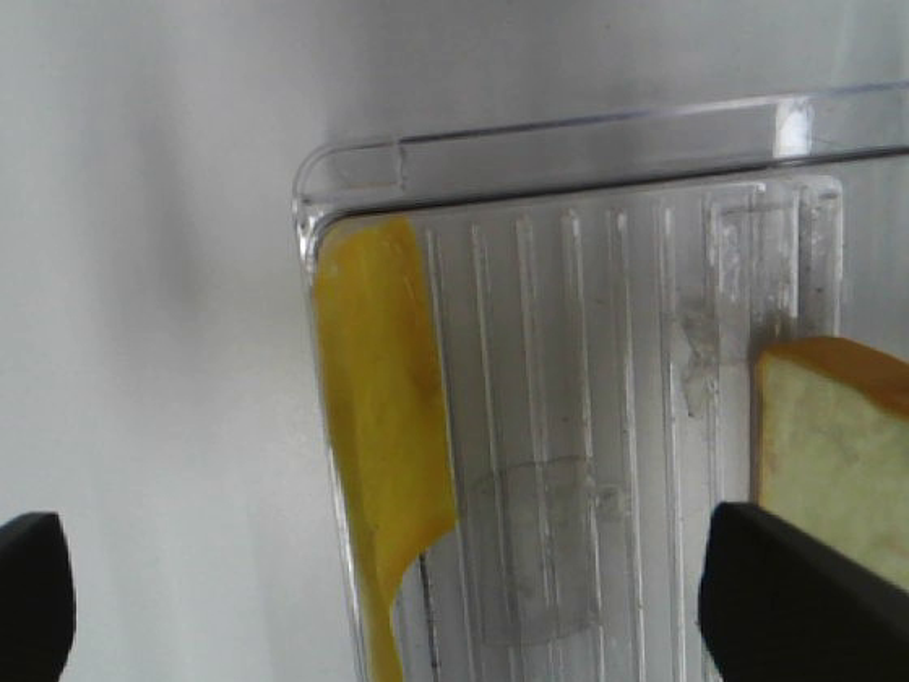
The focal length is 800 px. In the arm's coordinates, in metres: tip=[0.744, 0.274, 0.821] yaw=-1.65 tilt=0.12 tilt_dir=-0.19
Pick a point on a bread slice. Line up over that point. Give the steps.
Bread slice: pixel (831, 393)
Where the gripper would land: (378, 432)
Offset right in the picture ≈ 0.097 m
Offset up in the picture ≈ 0.012 m
Picture right, in the arm's axes = (cos(yaw), sin(yaw)) = (cos(-1.65), sin(-1.65)) = (-0.079, -0.997)
Picture up, in the arm's axes = (-sin(yaw), cos(yaw)) = (0.997, -0.079)
Move = offset right * picture right + offset up * picture up = 0.097 * (-0.079, -0.997) + 0.012 * (0.997, -0.079) = (0.004, -0.098) m
Target = tip + move = (0.744, 0.274) + (0.004, -0.098) = (0.748, 0.176) m
Distance to move = sqrt(0.004^2 + (-0.098)^2) = 0.098 m
Lined up to begin with (within 0.02 m)? 0.098 >= 0.02, so no
